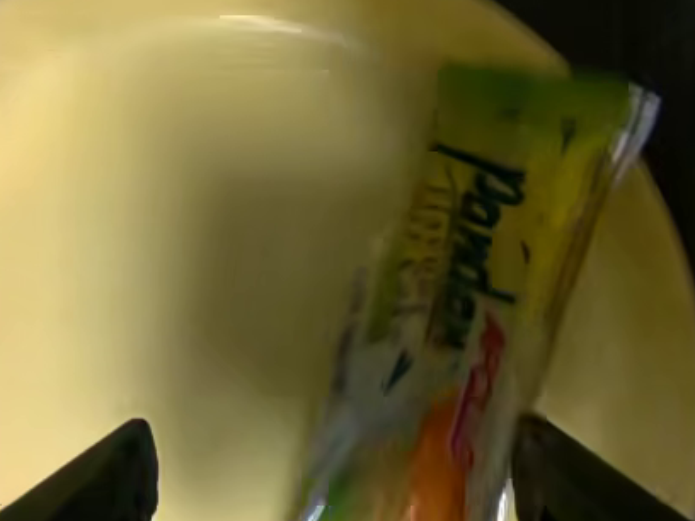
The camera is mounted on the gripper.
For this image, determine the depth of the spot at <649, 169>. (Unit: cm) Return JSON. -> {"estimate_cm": 12.9}
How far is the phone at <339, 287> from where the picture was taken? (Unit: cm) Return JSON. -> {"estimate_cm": null}
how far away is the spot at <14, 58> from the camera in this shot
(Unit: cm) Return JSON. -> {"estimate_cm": 11.1}
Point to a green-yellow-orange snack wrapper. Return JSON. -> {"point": [467, 302]}
